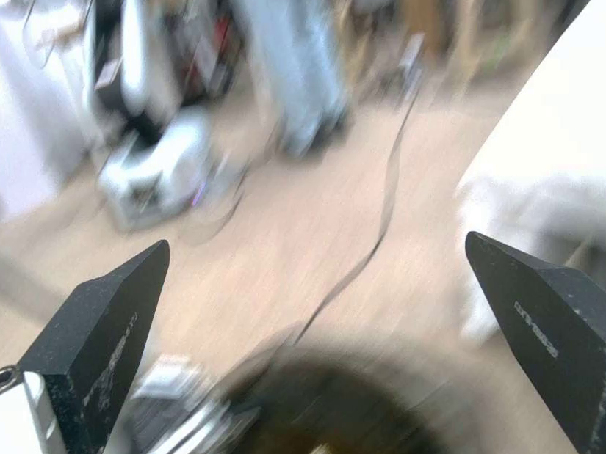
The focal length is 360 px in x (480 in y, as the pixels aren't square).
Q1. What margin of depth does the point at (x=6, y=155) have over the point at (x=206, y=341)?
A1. roughly 3.6ft

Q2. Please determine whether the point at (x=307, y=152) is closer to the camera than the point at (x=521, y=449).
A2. no

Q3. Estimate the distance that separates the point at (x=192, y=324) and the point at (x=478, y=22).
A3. roughly 5.7ft

